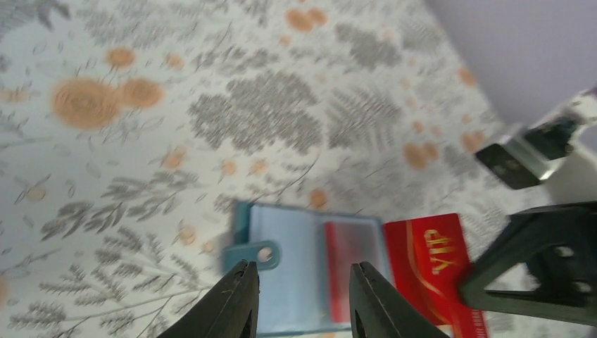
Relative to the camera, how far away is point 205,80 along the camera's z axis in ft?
0.979

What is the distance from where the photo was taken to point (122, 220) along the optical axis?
0.709 ft

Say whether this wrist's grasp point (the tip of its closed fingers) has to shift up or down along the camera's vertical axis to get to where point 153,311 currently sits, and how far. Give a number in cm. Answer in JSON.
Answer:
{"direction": "down", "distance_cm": 6.2}

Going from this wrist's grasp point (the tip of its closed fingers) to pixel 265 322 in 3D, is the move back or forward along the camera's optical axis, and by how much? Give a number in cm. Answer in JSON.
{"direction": "forward", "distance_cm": 12.8}

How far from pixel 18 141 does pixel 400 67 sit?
472 millimetres

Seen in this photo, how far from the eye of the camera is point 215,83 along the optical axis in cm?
30.2

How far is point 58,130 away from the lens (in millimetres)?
220

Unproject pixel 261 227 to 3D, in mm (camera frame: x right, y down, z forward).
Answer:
(-31, 48, 251)

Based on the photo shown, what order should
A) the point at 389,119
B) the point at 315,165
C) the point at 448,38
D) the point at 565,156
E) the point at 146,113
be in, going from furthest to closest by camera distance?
the point at 448,38
the point at 389,119
the point at 315,165
the point at 146,113
the point at 565,156

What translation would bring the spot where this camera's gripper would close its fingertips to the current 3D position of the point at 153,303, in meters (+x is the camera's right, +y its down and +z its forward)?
(-0.101, 0.057, 0.109)

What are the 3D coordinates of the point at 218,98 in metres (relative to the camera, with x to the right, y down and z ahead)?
(-0.079, -0.068, 0.297)

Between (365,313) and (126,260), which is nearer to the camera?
(365,313)

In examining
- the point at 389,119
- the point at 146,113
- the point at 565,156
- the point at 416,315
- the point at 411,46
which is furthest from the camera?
the point at 411,46

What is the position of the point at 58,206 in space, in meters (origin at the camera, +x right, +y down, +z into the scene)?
(-0.161, 0.026, 0.202)

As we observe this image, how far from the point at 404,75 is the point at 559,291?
36.4 cm

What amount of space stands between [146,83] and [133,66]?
0.019 m

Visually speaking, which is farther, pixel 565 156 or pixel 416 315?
pixel 565 156

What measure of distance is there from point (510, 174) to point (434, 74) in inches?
13.88

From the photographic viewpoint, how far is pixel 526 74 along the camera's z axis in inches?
22.93

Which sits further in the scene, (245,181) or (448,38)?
(448,38)

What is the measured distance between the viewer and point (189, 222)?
23.7 centimetres

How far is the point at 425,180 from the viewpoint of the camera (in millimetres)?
396

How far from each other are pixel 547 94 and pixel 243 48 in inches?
22.58

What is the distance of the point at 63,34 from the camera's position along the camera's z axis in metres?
0.250

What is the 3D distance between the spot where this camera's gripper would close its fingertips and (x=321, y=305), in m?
0.173

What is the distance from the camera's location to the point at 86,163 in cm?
22.0

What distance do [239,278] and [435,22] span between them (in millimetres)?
705
